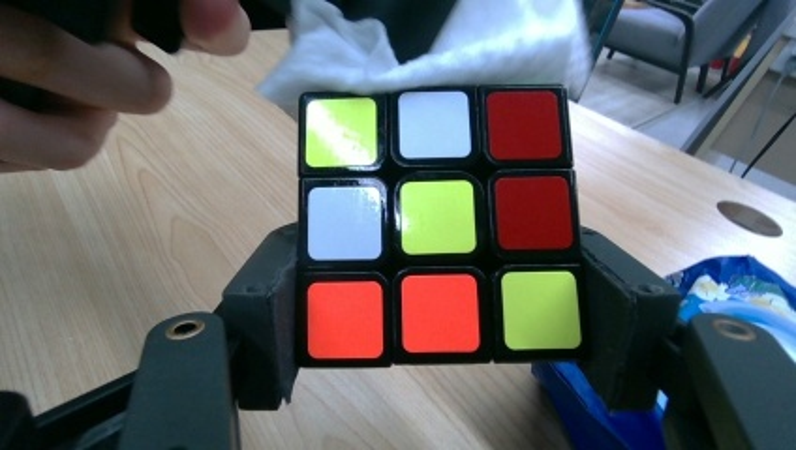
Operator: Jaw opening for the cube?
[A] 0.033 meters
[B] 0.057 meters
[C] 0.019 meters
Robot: B
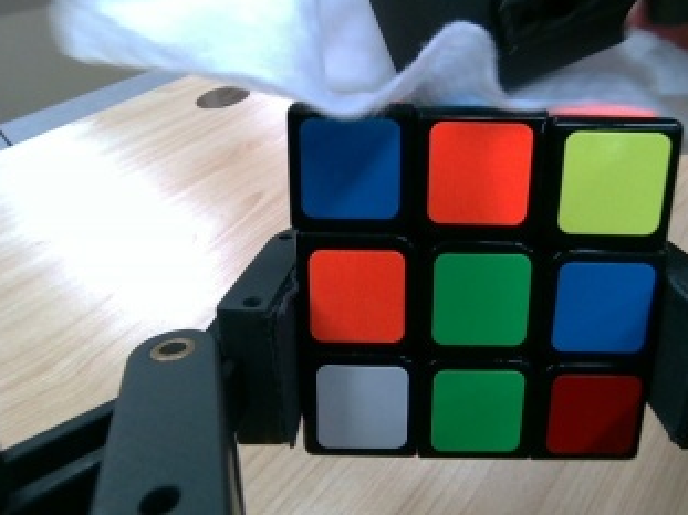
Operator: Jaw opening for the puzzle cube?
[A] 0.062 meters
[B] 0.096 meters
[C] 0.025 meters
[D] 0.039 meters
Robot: A
